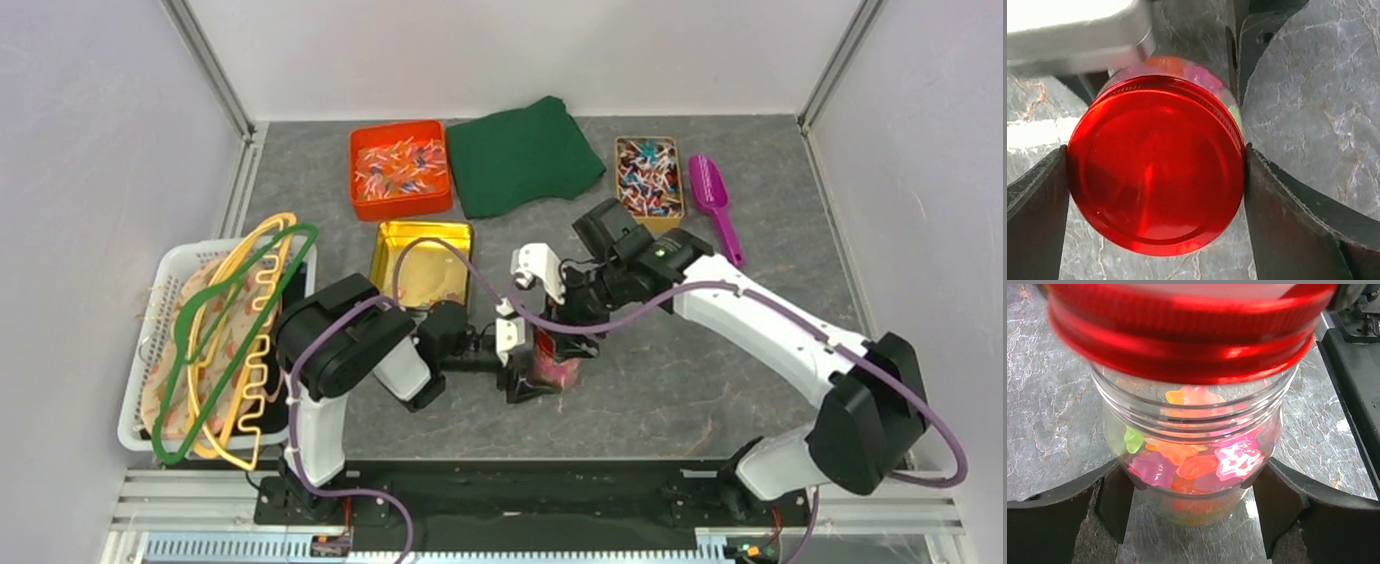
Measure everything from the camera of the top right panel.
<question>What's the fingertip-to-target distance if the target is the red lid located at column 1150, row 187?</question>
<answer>11 mm</answer>
